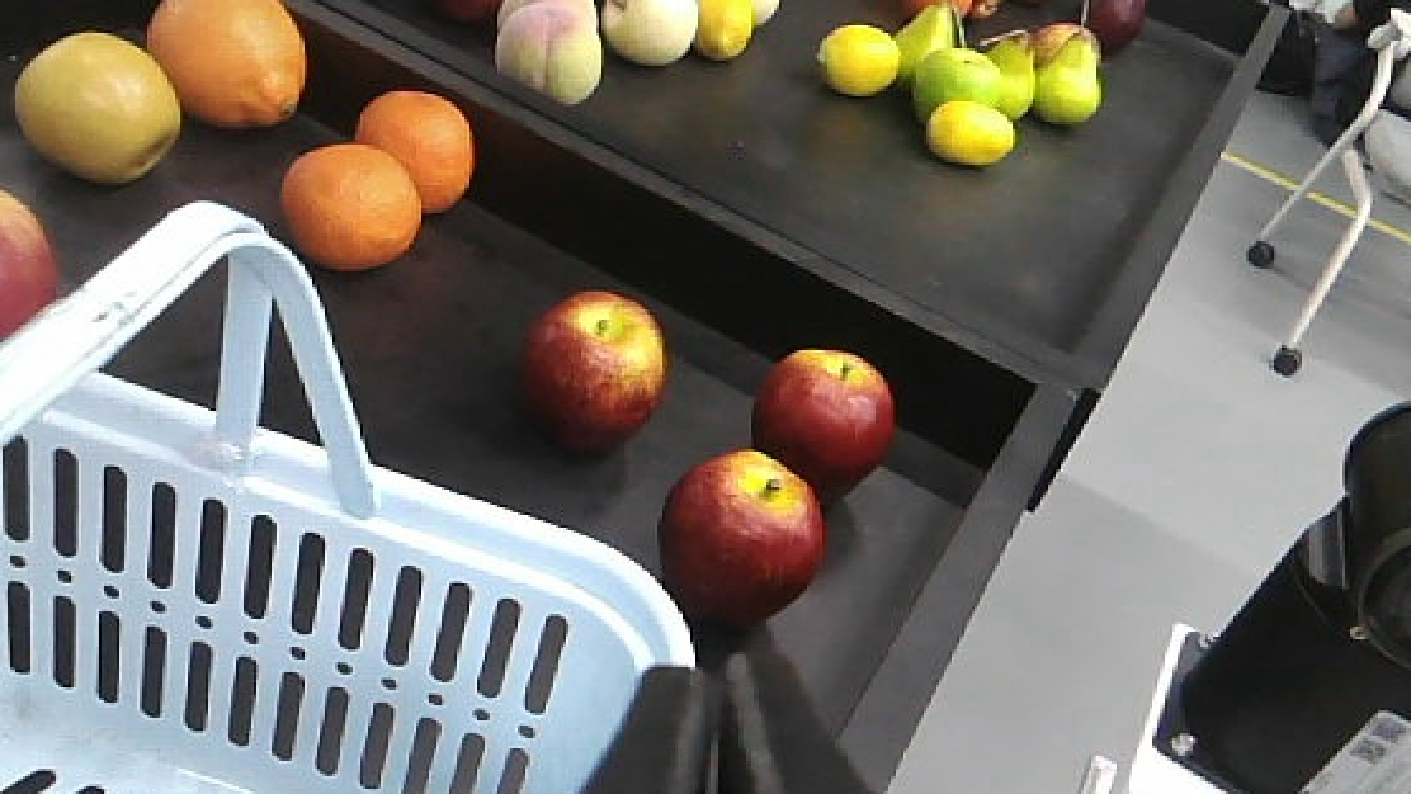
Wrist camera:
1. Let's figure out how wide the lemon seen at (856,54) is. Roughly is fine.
8 centimetres.
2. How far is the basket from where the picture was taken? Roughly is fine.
45 centimetres.
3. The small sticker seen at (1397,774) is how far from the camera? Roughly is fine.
46 centimetres.
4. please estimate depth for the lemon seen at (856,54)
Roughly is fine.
116 centimetres.
